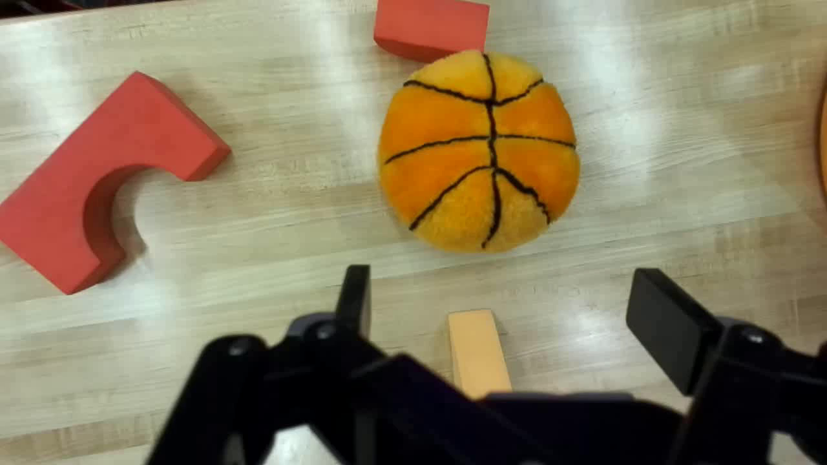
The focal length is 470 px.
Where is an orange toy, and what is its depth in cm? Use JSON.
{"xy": [142, 133], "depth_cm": 32.1}
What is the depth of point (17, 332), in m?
0.361
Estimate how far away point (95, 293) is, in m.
0.363
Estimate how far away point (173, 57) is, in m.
0.352
